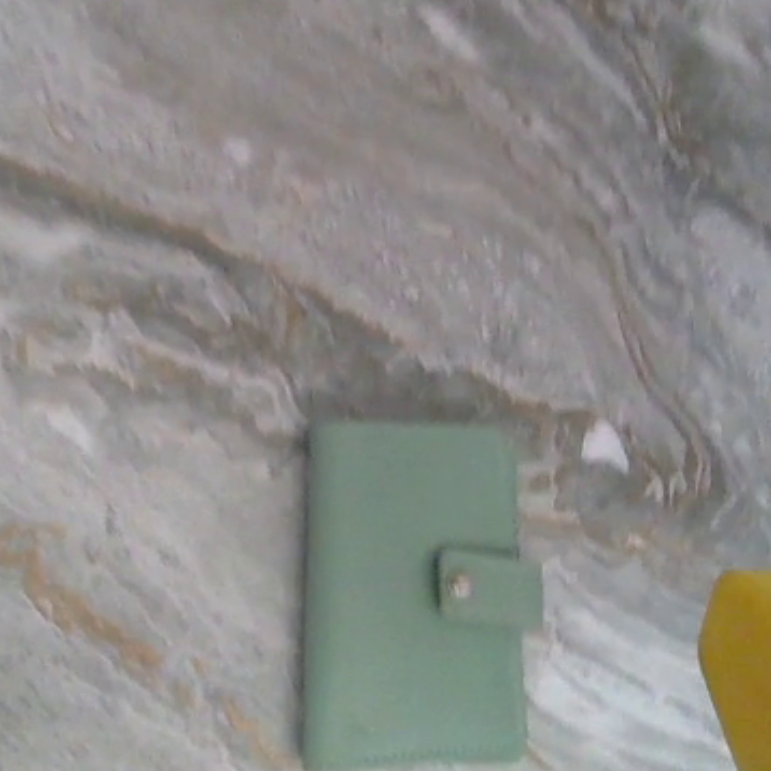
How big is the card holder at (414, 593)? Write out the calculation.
True span ~ 10.4 cm
Edges: (421, 425), (421, 761)
Apparent span = 761 - 425 = 336 px
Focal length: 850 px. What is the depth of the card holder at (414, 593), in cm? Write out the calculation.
Depth = focal length * true span / apparent span = 850 * 10.4 / 336 = 26.3 cm
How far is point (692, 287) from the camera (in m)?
0.36
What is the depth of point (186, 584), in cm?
26.4
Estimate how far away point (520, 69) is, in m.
0.36
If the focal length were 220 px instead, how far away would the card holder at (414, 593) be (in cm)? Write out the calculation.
Depth = focal length * true span / apparent span = 220 * 10.4 / 336 = 6.8 cm
